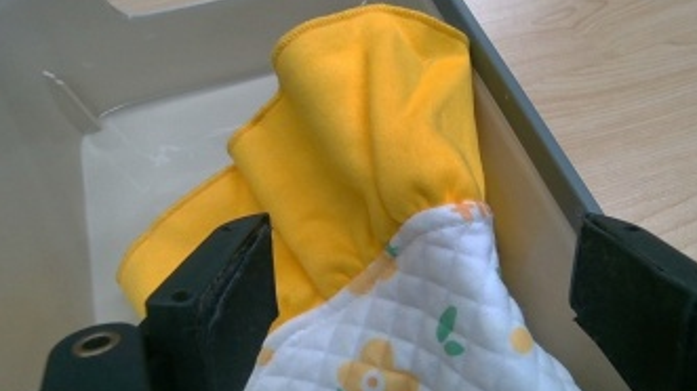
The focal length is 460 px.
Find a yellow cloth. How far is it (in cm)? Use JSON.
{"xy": [356, 148], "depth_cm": 14.4}
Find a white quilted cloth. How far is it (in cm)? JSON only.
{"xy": [405, 379], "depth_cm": 14.9}
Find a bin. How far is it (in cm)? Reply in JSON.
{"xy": [93, 99], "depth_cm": 24.1}
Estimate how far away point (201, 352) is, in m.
0.067
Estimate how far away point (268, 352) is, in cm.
16.6
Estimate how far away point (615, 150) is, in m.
0.258
